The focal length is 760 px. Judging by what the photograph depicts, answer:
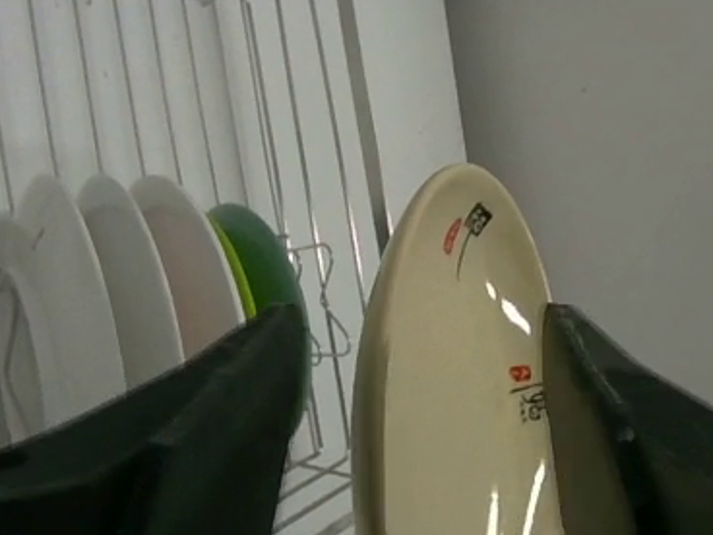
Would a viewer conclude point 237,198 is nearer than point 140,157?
No

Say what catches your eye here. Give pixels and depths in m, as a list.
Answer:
- cream plate [452,421]: 0.200 m

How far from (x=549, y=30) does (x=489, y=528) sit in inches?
31.95

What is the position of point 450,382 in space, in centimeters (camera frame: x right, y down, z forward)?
(2.5, 3.0, 20.0)

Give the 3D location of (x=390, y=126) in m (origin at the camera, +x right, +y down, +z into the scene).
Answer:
(0.036, -0.145, 0.774)

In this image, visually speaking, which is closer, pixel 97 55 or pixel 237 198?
pixel 97 55

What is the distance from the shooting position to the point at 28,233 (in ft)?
1.114

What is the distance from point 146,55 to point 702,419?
1.670ft

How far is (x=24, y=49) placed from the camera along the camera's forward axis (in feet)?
1.507

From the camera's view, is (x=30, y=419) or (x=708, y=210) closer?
(x=30, y=419)

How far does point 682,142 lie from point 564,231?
0.177 metres

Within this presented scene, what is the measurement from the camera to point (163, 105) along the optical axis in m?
0.536

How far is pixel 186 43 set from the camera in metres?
0.564

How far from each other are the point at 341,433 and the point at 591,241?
0.429m

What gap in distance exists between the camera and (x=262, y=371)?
0.133 metres

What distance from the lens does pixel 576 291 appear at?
2.984 ft

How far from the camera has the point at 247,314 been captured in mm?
393

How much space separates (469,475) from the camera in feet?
0.676
